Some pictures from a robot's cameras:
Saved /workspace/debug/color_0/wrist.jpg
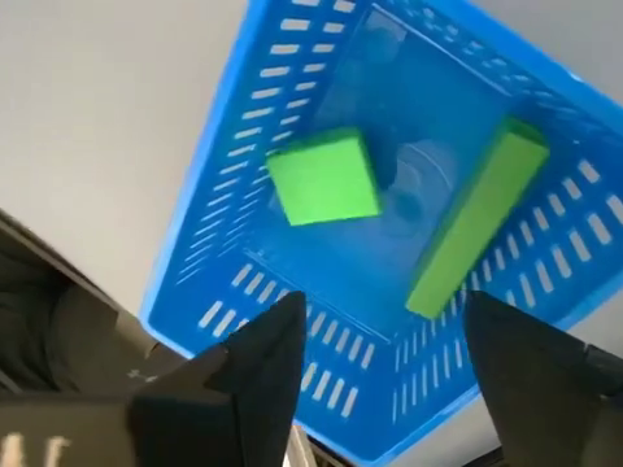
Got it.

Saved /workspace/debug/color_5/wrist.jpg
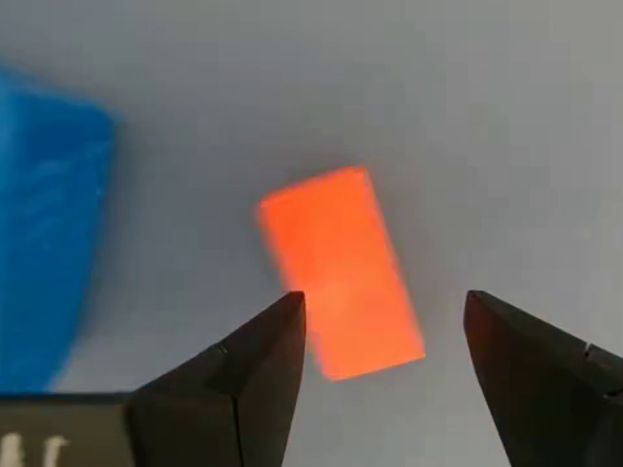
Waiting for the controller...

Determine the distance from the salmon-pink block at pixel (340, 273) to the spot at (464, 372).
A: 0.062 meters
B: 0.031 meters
A
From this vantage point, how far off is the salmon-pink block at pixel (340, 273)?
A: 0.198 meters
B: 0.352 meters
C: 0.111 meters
C
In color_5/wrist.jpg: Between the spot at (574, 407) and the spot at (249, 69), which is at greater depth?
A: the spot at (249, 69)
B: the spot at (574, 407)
A
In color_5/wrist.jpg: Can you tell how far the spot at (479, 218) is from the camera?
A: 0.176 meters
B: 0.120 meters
B
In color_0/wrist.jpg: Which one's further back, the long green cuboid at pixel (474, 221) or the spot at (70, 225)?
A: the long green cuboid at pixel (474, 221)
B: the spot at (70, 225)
B
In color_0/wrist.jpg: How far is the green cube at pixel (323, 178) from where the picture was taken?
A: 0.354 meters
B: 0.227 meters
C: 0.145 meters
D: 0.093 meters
C
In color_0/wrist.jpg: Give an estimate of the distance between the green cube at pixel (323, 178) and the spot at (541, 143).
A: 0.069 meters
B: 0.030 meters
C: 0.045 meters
A
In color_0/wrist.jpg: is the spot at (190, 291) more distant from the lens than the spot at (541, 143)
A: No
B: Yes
B
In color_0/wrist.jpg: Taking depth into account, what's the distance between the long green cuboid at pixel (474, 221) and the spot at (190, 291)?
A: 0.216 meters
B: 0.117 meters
B
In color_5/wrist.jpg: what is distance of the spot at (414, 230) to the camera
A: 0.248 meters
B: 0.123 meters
B
